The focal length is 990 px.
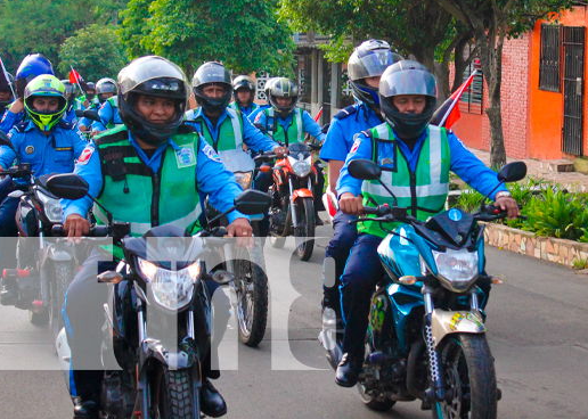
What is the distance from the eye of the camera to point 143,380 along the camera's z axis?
398 cm

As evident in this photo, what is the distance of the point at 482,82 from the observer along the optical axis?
23.4 metres

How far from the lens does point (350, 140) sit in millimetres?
6464

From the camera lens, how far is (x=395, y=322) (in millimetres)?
4811

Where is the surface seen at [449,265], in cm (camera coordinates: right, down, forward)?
(70, 25, 444)

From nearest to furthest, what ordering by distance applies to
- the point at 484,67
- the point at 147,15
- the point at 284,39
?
the point at 484,67
the point at 284,39
the point at 147,15

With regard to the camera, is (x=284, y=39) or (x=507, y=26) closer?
(x=507, y=26)

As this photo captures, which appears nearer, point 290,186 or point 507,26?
point 290,186

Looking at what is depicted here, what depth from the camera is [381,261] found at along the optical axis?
492 centimetres

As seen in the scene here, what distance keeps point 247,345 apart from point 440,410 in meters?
2.60

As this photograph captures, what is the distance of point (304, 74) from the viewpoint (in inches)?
1643

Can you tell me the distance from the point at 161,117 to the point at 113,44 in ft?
122

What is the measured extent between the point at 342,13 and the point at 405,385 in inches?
566

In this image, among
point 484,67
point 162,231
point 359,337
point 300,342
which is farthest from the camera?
point 484,67

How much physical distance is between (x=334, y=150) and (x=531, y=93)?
16.1m

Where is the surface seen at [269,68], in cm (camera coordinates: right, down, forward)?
(-67, -383, 2696)

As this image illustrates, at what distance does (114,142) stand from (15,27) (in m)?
46.0

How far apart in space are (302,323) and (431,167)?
9.22ft

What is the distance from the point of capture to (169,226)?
4.13 m

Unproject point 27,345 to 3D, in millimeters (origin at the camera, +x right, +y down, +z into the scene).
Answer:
(-1872, 958, 7070)

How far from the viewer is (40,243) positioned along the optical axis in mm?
7137

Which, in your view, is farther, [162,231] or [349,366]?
[349,366]

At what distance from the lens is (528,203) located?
12352mm
